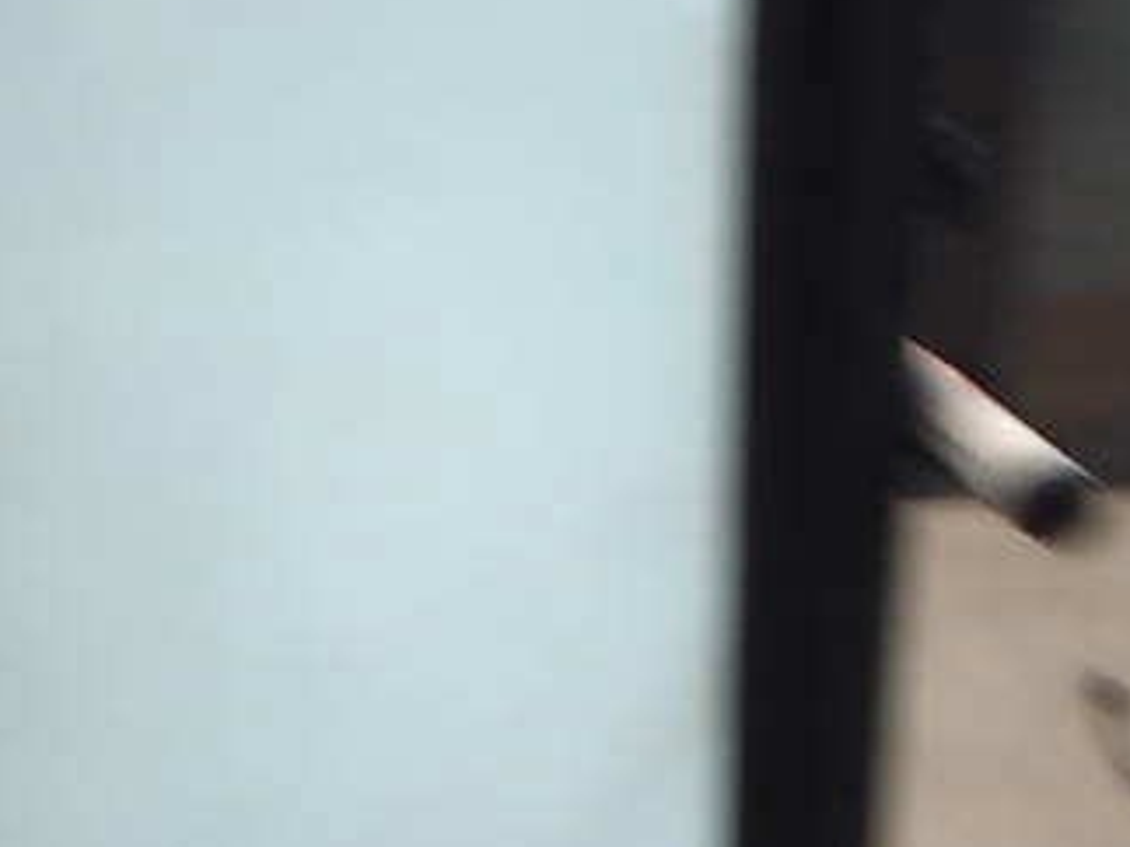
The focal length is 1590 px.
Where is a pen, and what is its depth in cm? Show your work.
Location: (988, 446)
Endpoints: (959, 481), (1014, 412)
Size in pixels = √((1014 - 959)² + (481 - 412)²) = 88 px
Real size ≈ 1.6 cm
Depth = focal length × real size / size in pixels = 1590 × 1.6 / 88 = 28.9 cm
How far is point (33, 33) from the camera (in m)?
0.298
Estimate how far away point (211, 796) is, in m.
0.379
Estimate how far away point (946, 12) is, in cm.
29.0
